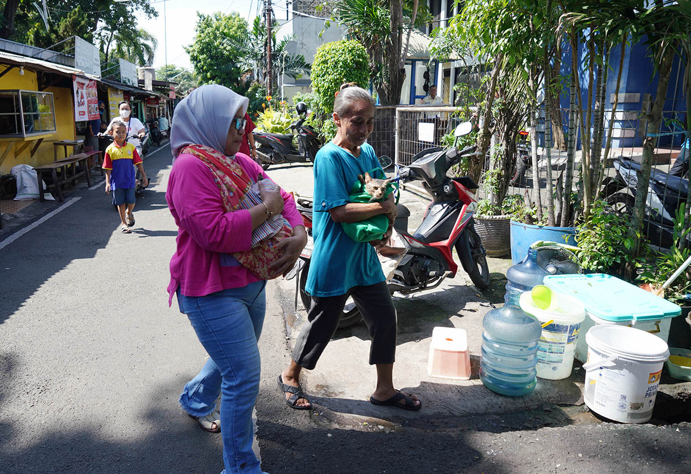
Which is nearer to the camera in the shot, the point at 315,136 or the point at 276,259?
the point at 276,259

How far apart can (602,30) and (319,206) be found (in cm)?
314

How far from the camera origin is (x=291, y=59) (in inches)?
1107

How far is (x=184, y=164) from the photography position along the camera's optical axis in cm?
212

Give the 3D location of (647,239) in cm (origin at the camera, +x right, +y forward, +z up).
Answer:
(275, 470, -3)

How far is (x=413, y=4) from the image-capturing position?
532 inches

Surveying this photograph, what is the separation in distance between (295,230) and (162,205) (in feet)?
28.5

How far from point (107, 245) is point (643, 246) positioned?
21.6ft

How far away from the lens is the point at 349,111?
9.36ft

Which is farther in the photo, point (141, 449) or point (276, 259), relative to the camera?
point (141, 449)

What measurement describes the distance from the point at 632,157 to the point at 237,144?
16.5 ft

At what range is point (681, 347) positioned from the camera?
3936 mm

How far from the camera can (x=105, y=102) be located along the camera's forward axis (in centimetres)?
2081

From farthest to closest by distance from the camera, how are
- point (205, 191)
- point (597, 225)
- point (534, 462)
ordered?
point (597, 225) → point (534, 462) → point (205, 191)

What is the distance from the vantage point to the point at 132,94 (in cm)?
2609

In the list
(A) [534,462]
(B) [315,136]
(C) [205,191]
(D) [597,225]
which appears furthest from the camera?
(B) [315,136]

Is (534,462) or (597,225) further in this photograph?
(597,225)

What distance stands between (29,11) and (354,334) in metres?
29.3

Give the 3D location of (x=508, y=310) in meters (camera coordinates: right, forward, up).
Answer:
(1.12, 3.53, -0.50)

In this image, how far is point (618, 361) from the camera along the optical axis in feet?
10.0

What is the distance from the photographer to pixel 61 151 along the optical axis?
46.9 ft

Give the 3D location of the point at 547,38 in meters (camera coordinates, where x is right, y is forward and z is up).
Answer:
(1.69, 4.31, 1.65)

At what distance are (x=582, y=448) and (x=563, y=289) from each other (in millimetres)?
1280
